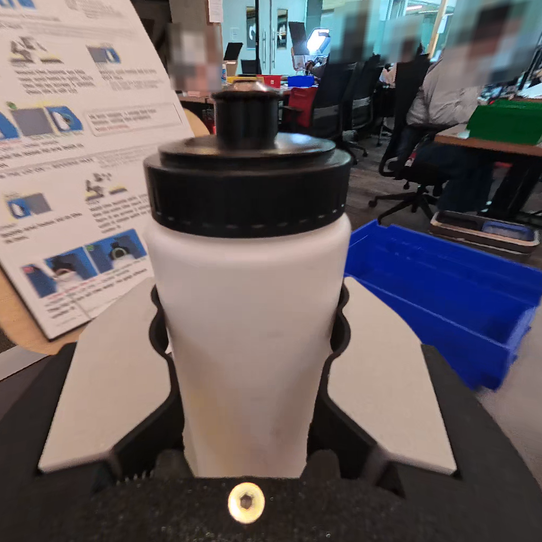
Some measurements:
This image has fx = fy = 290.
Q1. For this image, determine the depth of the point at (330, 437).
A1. 69 millimetres.

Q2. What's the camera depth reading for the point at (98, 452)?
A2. Approximately 54 millimetres.

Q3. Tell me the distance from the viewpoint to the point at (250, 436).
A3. Somewhere near 116 millimetres.

